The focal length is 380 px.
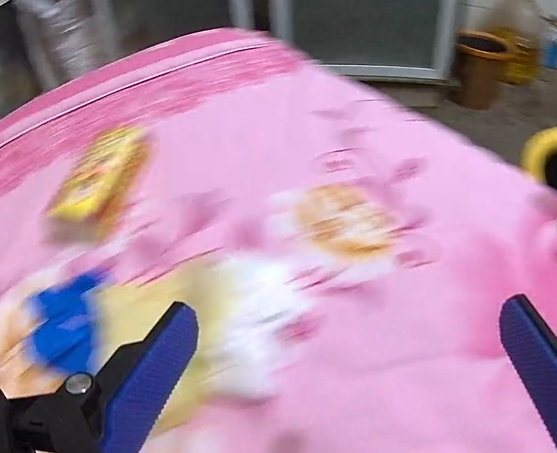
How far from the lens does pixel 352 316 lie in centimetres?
22.1

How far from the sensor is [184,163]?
33.9cm

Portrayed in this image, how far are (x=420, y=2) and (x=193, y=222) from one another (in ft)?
3.73

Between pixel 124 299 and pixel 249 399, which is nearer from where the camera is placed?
pixel 249 399

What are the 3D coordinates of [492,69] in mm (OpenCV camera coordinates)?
(774, -582, 1142)

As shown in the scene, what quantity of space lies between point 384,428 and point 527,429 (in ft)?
0.26

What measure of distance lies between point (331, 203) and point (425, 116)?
3.834 feet

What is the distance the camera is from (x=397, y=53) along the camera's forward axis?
1170mm

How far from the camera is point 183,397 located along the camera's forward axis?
0.640 feet

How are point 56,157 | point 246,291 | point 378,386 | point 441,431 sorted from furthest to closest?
point 56,157, point 246,291, point 378,386, point 441,431

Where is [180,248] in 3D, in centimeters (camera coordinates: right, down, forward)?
(-7.3, 1.6, 27.2)

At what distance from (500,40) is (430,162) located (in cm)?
133.9

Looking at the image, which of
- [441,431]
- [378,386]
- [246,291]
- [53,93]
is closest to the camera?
[441,431]

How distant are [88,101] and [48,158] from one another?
123 mm

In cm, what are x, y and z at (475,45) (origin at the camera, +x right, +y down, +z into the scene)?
(78.4, -74.1, 125.9)

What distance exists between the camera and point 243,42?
0.54 m

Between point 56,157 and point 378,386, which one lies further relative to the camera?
point 56,157

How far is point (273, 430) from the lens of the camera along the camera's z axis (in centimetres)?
17.9

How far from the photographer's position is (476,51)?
3.616 feet

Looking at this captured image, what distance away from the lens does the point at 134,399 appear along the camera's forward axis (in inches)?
3.09

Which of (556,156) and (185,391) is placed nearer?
(185,391)

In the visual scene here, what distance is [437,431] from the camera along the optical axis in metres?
0.17

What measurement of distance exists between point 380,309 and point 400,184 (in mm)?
119
